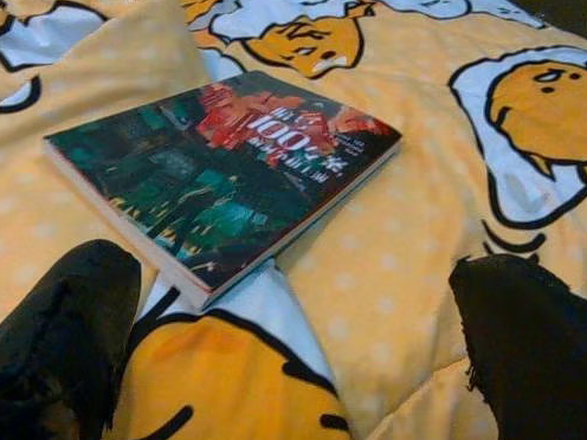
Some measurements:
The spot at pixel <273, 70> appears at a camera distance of 414mm.
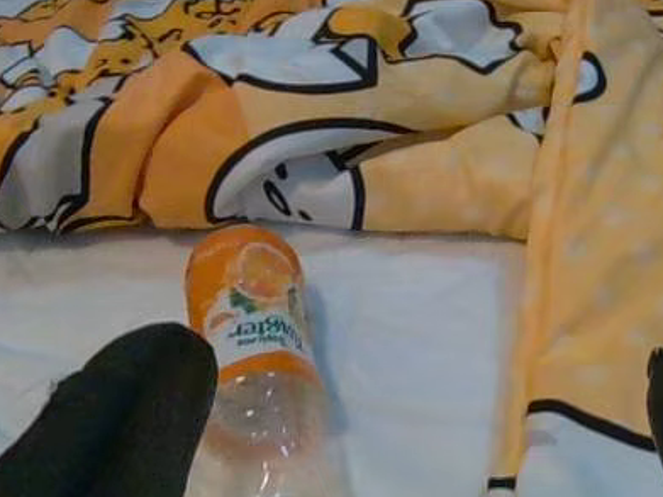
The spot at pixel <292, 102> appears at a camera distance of 358mm.
